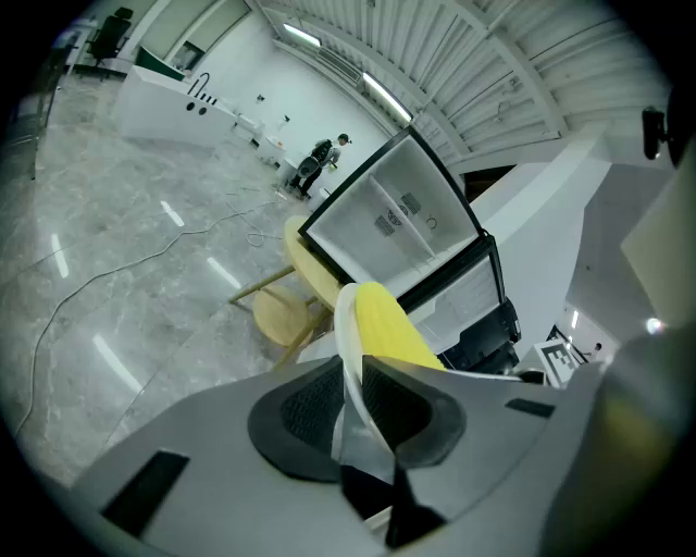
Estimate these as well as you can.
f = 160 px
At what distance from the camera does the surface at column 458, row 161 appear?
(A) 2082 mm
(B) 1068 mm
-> A
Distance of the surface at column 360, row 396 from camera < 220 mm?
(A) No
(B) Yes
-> B
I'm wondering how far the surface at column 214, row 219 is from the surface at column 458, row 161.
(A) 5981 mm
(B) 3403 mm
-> B
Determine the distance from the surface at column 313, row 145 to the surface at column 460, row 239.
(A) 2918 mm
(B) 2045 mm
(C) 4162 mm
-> C
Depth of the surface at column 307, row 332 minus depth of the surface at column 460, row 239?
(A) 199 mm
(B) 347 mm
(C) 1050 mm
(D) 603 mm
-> A
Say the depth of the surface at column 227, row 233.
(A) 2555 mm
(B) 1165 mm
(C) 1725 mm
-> B
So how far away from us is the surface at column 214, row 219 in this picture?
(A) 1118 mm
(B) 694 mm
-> A
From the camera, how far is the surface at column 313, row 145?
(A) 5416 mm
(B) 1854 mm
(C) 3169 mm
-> C
